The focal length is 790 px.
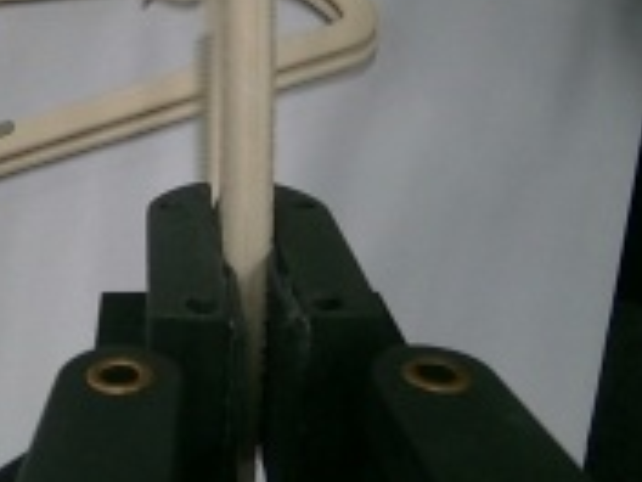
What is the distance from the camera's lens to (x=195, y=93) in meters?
0.268

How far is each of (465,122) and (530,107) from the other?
2.5cm

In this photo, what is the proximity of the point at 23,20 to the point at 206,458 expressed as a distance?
239 mm

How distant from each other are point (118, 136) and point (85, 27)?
0.171ft

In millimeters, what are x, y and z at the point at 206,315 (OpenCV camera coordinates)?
(-11, 7, 78)

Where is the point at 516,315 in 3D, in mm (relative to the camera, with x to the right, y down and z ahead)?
(54, 21, 248)

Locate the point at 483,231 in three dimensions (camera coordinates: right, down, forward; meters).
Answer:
(0.048, -0.003, 0.261)

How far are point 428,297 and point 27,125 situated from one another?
13.7cm

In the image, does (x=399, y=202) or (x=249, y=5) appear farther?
(x=399, y=202)

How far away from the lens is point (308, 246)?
94 mm

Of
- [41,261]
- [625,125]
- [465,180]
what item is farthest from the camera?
[625,125]

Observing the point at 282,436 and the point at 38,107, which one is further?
the point at 38,107

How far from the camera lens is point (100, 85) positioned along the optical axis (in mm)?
264

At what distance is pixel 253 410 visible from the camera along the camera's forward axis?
0.301 feet

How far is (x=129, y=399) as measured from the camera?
6.6 centimetres

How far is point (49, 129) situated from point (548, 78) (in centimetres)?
17.5

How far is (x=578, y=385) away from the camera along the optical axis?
241 millimetres

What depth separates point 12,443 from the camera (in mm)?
200

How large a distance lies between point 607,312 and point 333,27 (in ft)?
0.422

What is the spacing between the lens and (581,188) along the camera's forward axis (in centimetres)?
27.7

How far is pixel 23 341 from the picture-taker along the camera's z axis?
0.214 m

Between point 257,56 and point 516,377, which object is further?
point 516,377

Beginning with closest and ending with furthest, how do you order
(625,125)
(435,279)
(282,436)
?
1. (282,436)
2. (435,279)
3. (625,125)
